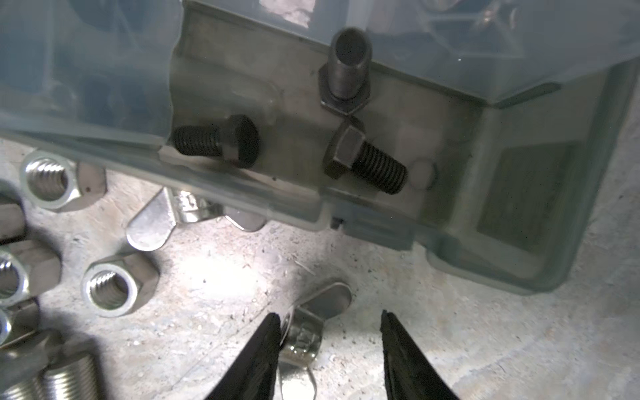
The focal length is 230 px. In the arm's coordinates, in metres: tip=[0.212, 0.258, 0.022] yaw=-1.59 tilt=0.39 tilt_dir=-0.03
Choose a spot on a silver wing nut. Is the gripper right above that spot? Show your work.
Silver wing nut: at (305, 332)
Going straight down, the gripper lands at: (325, 308)
Error right in the picture ≈ -0.009 m
Error up in the picture ≈ -0.006 m
Picture right, in the arm's axes = (cos(yaw), sin(yaw)) = (cos(-1.59), sin(-1.59)) = (-0.019, -1.000)
Picture up, in the arm's axes = (-sin(yaw), cos(yaw)) = (1.000, -0.019)
Move = error right × picture right + error up × picture up = -0.009 × (-0.019, -1.000) + (-0.006) × (1.000, -0.019) = (-0.006, 0.009) m
Target = tip + move = (0.212, 0.258) + (-0.006, 0.009) = (0.206, 0.267) m
Distance to move = √((-0.006)² + 0.009²) = 0.011 m
Lined up (within 0.02 m)? 0.011 < 0.02, so yes
